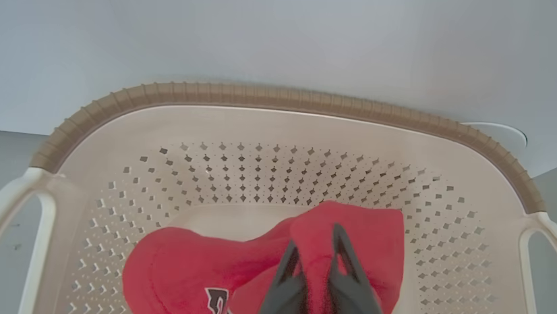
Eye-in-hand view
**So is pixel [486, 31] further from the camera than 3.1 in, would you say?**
yes

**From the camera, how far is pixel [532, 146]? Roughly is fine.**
About 9 in.

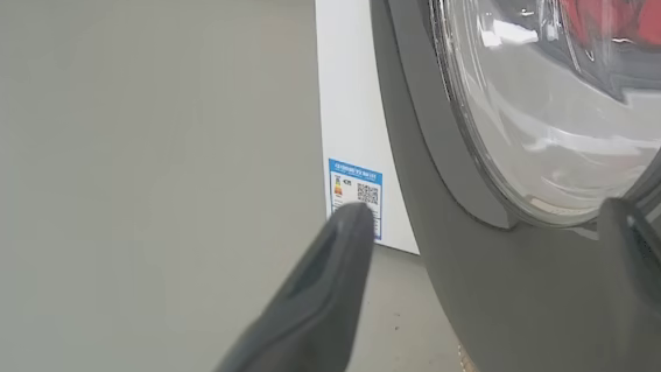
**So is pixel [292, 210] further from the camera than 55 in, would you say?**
no

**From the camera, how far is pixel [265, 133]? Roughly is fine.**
About 36 in.

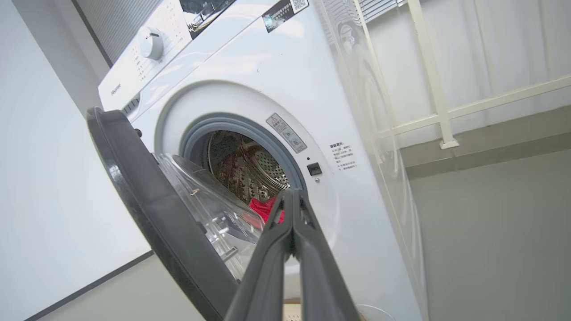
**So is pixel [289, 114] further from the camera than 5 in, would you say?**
yes

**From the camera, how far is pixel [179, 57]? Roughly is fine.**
About 15 in.

